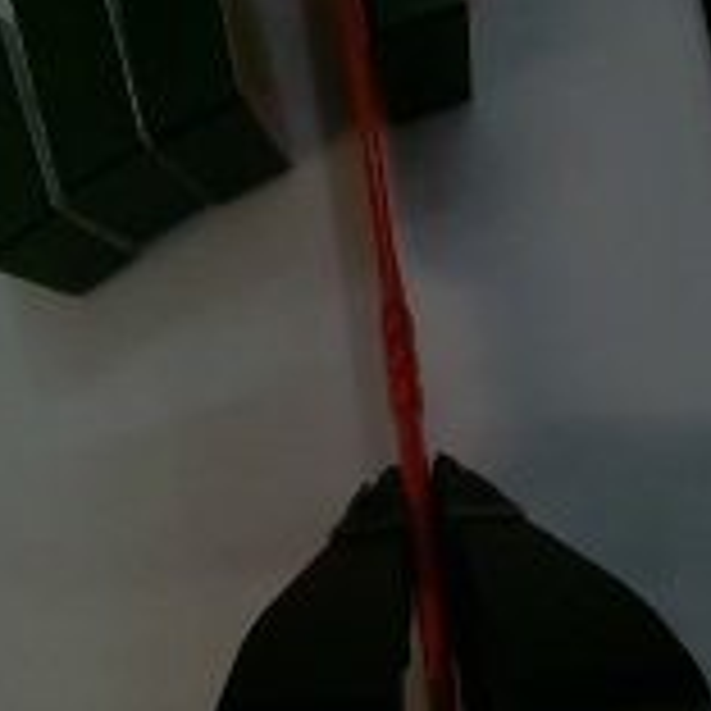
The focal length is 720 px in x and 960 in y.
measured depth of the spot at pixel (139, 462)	0.185 m
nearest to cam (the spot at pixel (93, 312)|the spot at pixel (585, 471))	the spot at pixel (585, 471)
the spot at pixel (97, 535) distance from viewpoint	0.186 m
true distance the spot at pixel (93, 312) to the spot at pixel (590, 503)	0.131 m
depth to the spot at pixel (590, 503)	0.161 m
